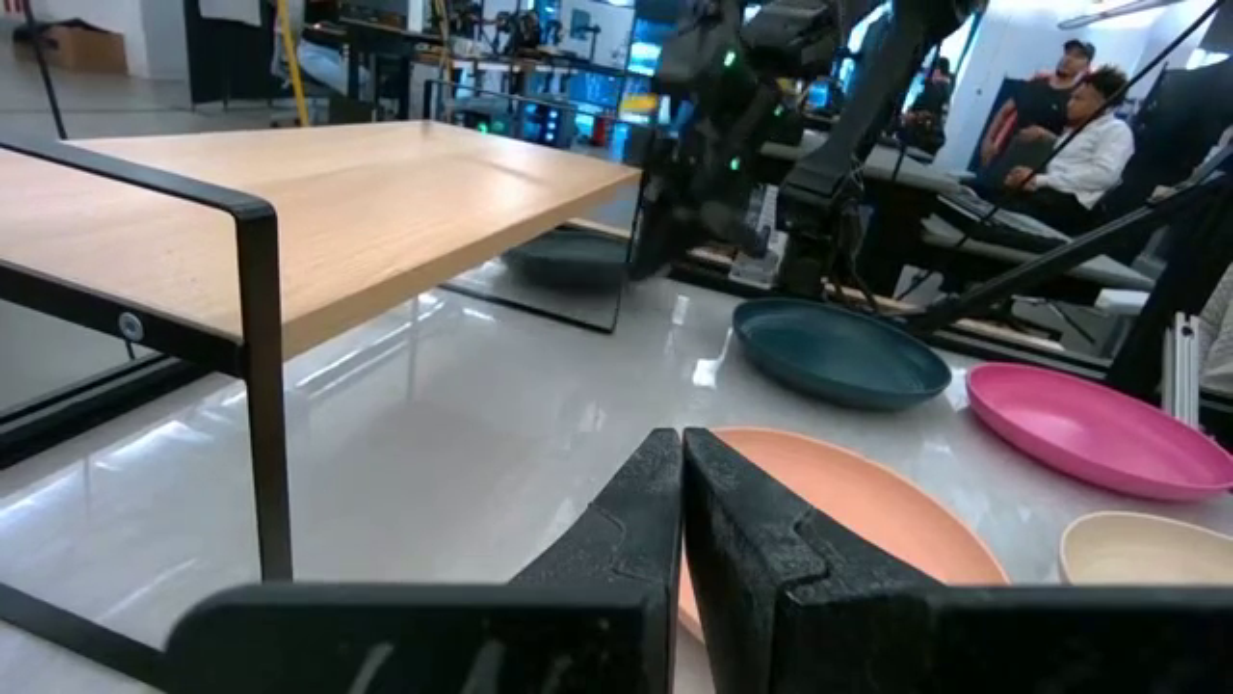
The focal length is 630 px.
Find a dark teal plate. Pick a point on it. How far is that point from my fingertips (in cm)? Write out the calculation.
Where the fingertips would meet: pixel (679, 461), depth ≈ 11.0 cm
Dark teal plate: pixel (829, 349), depth ≈ 59.8 cm
Forward = object depth − fingertip depth = 59.8 − 11.0 = 48.8 cm
Right of the fingertips ≈ 18.9 cm
Down from the fingertips ≈ -2.2 cm
Distance = √(forward² + right² + down²) = √(48.8² + 18.9² + (-2.2)²) = 52.4 cm
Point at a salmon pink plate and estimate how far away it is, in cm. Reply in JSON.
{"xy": [854, 490], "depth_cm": 39.0}
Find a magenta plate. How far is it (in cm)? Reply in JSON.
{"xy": [1099, 434], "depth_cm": 54.3}
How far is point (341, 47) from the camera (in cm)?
353.4
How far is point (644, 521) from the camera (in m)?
0.07
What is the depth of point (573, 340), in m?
0.54
